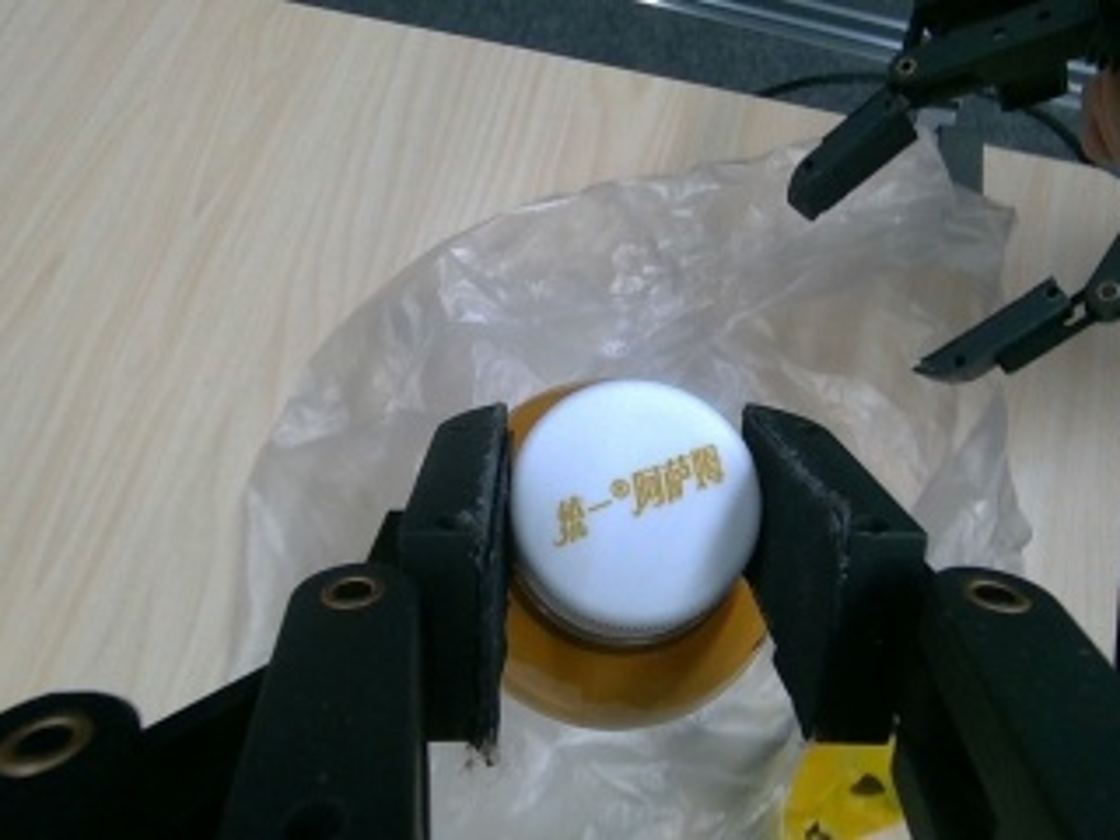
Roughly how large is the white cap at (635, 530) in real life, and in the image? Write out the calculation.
Real size ≈ 3.1 cm
Edges: (635, 383), (635, 642)
Size in the image = 642 − 383 = 259 px
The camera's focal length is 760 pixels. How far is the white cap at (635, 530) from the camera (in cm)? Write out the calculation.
Distance from the camera = focal length × real size / size in the image = 760 × 3.1 / 259 = 9.1 cm
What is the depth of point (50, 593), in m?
0.31
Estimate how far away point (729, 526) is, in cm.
9.1
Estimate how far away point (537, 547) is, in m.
0.09
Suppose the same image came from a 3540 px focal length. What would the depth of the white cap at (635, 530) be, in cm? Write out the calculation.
Distance from the camera = focal length × real size / size in the image = 3540 × 3.1 / 259 = 42.4 cm
